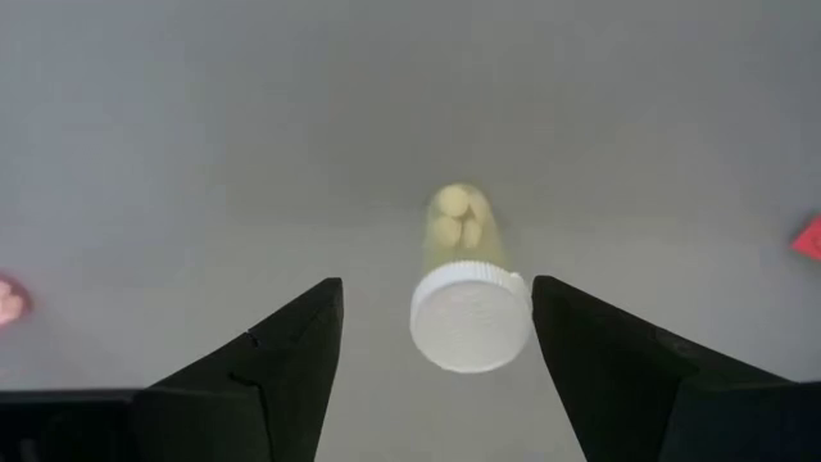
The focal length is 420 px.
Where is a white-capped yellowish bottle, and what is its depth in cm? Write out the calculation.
Position in the image: (471, 297)
Edges: (423, 278), (520, 278)
Size in pixels = 520 − 423 = 97 px
Physical size ≈ 2.1 cm
Distance from the camera = focal length × physical size / size in pixels = 420 × 2.1 / 97 = 9.1 cm
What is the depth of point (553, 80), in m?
0.120
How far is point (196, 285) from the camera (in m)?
0.163
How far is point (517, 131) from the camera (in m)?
0.127
